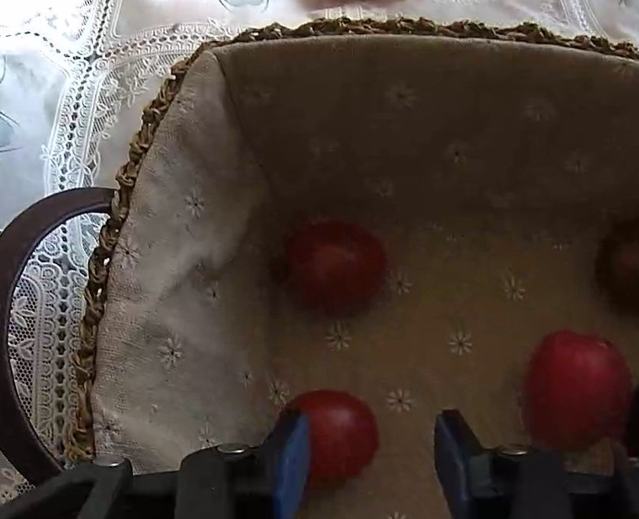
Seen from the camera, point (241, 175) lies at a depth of 7.3 inches.
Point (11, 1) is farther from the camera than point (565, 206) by 1.7 inches.
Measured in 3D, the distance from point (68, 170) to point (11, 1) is 4.7 inches.
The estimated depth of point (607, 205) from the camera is 8.1 inches.
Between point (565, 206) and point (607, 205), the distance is 0.7 inches.
